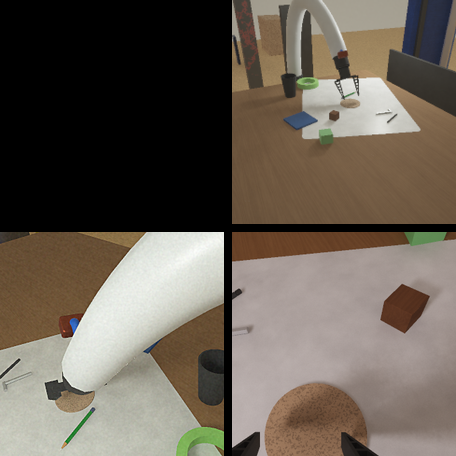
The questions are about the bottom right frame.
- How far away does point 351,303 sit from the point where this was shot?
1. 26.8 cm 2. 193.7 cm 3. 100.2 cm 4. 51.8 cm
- 1
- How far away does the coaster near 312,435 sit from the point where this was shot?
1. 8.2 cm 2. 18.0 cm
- 2
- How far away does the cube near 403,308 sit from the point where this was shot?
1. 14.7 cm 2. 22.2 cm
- 2
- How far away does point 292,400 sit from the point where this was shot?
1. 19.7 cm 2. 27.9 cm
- 1
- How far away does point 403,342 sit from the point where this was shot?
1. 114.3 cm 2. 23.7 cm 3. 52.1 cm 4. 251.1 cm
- 2
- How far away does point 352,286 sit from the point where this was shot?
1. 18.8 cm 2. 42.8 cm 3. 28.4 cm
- 3
